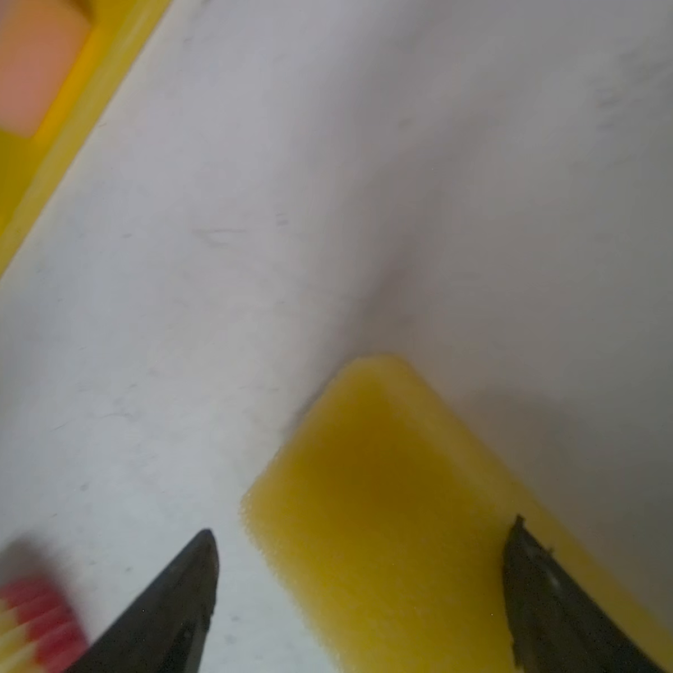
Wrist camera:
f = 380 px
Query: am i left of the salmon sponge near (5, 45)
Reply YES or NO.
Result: NO
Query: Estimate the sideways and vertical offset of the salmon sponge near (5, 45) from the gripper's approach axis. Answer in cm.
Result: It's 15.8 centimetres to the left and 11.9 centimetres up in the gripper's frame.
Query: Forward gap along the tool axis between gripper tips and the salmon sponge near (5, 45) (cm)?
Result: About 14.7 centimetres, forward only.
